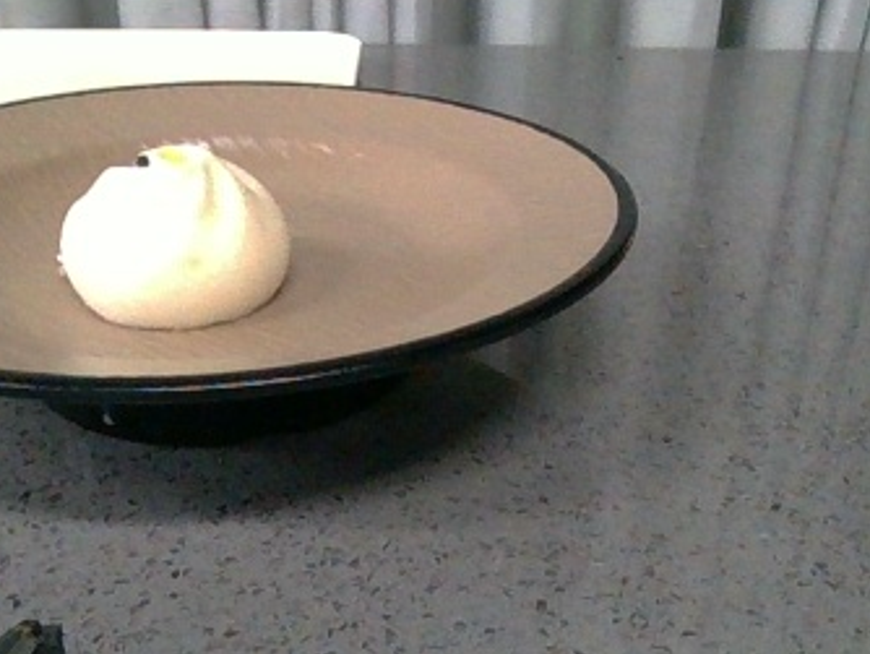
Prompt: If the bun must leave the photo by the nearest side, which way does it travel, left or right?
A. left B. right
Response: A. left

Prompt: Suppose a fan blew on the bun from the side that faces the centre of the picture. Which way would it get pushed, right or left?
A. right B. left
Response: B. left

